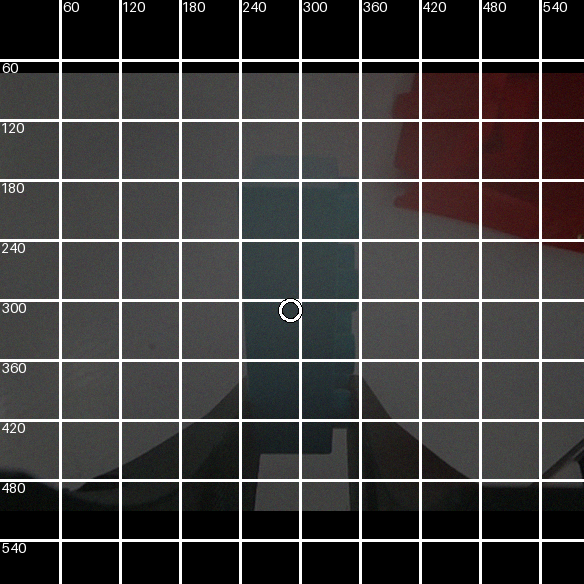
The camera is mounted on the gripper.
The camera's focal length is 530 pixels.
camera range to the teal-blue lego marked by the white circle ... 11.2 centimeters
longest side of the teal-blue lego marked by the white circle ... 7.1 centimeters
